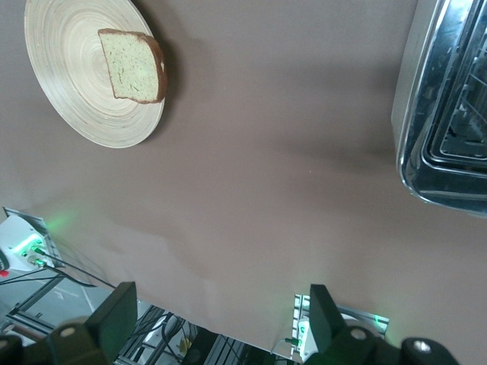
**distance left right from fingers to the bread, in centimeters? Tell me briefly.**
Around 16.4 cm to the left.

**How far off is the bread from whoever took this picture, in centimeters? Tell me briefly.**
Maybe 46.8 cm.

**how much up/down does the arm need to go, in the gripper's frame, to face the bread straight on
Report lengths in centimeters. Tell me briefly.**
Go 22.5 cm up.

